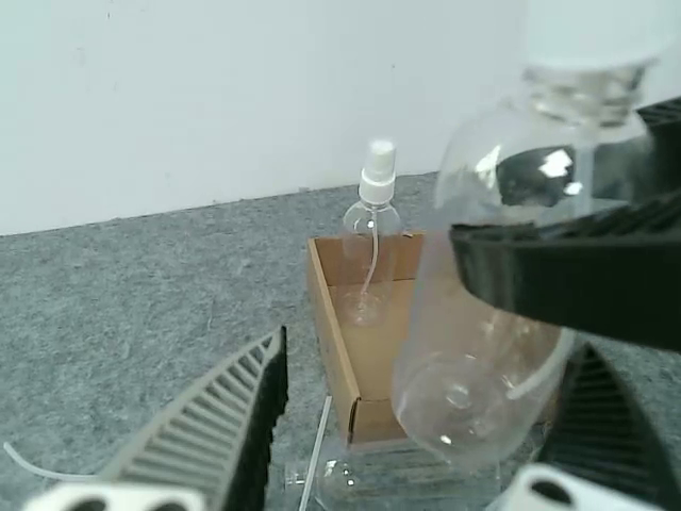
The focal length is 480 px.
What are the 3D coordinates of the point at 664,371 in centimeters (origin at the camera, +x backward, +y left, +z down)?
(-38.4, -26.0, 8.9)

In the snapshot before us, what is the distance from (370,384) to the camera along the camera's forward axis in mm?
362

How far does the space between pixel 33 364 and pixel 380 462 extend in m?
0.26

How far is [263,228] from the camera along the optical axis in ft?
1.68

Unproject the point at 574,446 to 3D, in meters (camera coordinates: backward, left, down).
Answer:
(-0.087, -0.042, 0.034)

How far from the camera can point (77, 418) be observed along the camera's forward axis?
322 millimetres

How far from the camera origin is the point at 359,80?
545 mm

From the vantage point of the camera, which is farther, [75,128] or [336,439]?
[75,128]

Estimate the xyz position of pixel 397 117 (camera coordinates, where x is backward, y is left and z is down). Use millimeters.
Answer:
(-590, -71, -174)

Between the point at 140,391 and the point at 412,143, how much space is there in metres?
0.44

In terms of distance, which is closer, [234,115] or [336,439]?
[336,439]

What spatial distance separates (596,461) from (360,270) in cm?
31.9

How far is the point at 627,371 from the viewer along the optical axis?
1.251 feet

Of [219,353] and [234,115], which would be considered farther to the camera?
[234,115]

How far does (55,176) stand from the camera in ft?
1.61

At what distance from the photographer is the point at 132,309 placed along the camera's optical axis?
16.06 inches

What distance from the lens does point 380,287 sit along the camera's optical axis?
406 millimetres

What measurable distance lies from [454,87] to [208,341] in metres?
0.42

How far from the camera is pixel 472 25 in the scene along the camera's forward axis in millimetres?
548

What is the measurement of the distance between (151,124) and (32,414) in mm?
299

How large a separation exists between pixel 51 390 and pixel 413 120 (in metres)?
0.47
